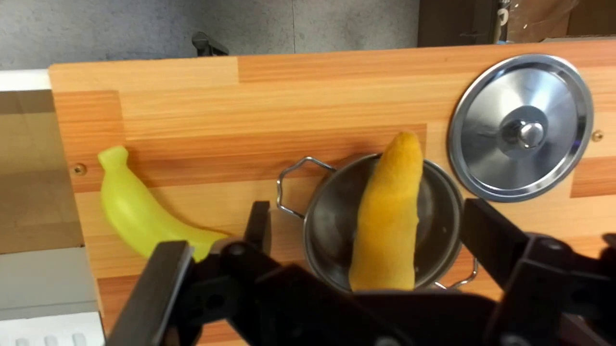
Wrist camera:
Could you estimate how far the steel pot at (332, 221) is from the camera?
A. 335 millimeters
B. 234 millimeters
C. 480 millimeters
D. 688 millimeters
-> B.
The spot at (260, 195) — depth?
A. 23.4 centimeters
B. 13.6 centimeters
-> A.
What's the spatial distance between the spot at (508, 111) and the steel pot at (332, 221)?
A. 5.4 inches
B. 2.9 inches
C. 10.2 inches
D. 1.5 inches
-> A.
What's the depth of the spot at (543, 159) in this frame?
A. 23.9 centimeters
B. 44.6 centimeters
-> A.
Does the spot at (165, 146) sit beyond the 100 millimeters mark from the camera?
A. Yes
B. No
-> A.
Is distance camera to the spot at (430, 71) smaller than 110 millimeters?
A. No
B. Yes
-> A.
